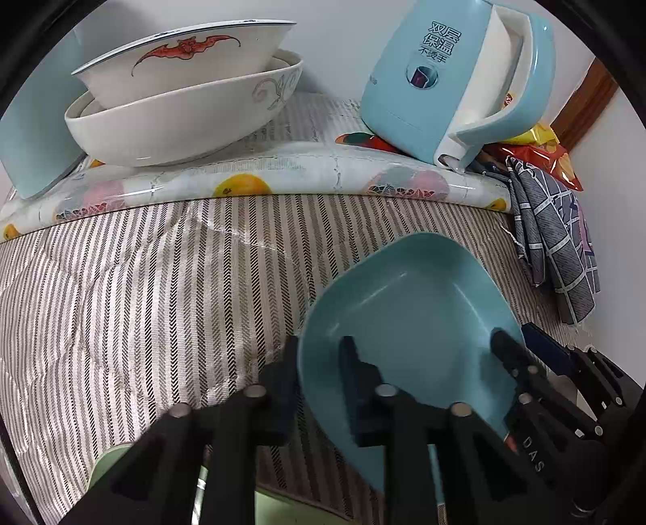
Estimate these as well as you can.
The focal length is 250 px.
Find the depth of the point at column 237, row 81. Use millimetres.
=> 91 mm
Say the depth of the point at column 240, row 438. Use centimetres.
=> 5.7 cm
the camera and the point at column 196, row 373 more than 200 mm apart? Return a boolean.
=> false
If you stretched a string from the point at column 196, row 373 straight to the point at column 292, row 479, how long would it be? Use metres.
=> 0.074 m
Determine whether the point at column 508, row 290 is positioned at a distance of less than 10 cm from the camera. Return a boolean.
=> false
